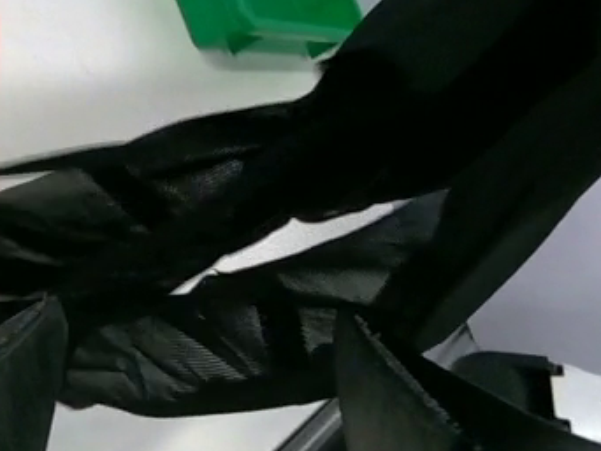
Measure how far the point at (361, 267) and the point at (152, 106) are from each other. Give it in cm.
Around 38.8 cm.

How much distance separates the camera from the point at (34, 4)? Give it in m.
Somewhere near 0.436 m.

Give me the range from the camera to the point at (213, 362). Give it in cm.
Close to 15.5 cm.

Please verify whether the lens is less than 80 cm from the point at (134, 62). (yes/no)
yes

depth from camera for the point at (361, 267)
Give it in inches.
I'd say 5.8 in.

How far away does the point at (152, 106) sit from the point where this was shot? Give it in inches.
The depth is 19.7 in.

